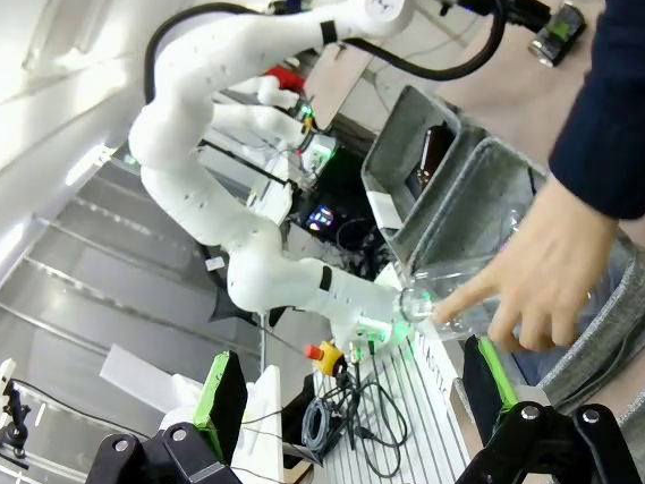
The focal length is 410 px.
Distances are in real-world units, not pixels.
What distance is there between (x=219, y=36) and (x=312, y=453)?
2.951ft

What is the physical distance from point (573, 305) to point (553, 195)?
0.263ft

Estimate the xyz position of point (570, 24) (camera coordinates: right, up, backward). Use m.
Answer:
(0.430, 0.388, -0.561)

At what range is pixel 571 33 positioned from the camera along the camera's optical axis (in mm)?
571

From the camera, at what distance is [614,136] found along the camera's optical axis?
0.21m

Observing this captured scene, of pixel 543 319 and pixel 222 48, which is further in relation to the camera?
pixel 222 48

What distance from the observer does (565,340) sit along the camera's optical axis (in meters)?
0.27

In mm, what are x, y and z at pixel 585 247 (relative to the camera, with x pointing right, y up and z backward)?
(181, -2, -246)

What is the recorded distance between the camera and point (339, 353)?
100.2cm

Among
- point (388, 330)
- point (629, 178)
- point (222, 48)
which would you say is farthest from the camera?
point (388, 330)

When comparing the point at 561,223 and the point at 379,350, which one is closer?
the point at 561,223

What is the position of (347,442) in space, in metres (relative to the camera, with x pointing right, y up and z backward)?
(0.053, -0.431, -0.818)

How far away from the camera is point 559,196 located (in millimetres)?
258

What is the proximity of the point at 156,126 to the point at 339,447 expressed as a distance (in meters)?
0.74

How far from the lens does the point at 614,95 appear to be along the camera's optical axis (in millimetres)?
200

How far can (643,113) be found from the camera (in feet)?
0.63

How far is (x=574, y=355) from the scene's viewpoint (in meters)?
0.31

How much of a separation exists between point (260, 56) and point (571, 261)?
0.47m

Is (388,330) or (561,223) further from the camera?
(388,330)

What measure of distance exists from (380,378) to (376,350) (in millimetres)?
80

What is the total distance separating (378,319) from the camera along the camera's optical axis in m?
0.88

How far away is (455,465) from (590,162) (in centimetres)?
45.1

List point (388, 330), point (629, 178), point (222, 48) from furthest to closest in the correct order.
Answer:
point (388, 330), point (222, 48), point (629, 178)
